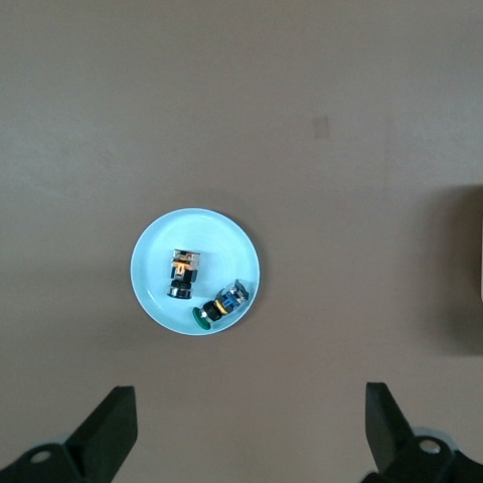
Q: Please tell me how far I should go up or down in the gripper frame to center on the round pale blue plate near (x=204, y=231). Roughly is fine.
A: Move the gripper 2 inches up.
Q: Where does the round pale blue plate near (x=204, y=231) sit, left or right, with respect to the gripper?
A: Left, I think.
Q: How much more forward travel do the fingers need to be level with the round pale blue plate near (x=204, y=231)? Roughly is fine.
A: 16 inches or so.
